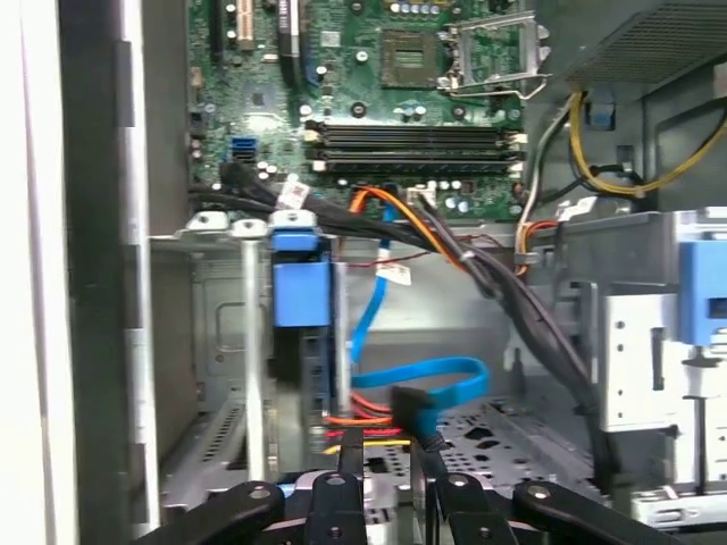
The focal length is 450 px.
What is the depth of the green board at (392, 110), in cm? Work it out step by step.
Real size ≈ 24.4 cm
Endpoints: (190, 110), (520, 110)
Size in the image = 520 − 190 = 330 px
Distance = focal length × real size ÷ size in the image = 450 × 24.4 ÷ 330 = 33.3 cm
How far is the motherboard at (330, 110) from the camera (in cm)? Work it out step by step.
Real size ≈ 24.4 cm
Endpoints: (190, 110), (521, 110)
Size in the image = 521 − 190 = 331 px
Distance = focal length × real size ÷ size in the image = 450 × 24.4 ÷ 331 = 33.2 cm
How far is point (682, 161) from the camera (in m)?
0.33
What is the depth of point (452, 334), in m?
0.36
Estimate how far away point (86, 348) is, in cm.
16.3
